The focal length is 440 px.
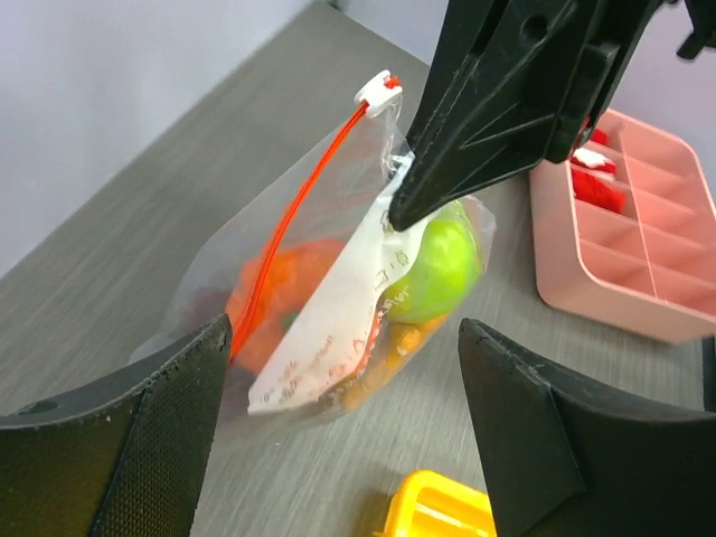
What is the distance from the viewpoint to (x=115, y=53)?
0.350 m

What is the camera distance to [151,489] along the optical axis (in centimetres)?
9.0

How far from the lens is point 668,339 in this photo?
1.756 feet

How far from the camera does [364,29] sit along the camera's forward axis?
2.163 ft

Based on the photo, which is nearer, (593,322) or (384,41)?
(593,322)

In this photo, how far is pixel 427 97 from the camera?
0.161 m

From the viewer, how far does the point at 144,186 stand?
0.434 metres

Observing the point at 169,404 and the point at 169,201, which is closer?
the point at 169,404

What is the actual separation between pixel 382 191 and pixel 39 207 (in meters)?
0.336

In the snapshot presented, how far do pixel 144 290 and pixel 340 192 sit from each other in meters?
0.289

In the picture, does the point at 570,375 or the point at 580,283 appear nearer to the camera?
the point at 570,375

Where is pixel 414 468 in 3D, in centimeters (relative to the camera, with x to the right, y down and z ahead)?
(4.9, 17.6, 38.9)

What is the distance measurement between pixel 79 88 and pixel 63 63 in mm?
29

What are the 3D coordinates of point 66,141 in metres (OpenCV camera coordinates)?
(-0.236, -0.104, 0.350)

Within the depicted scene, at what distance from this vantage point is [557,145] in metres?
0.186

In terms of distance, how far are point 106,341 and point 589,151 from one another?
1.937 feet

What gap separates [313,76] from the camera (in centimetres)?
57.9

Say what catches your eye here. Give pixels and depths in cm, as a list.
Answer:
- green apple (442,263): 23.8 cm
- orange pumpkin (289,285): 18.1 cm
- white slider (378,92): 15.3 cm
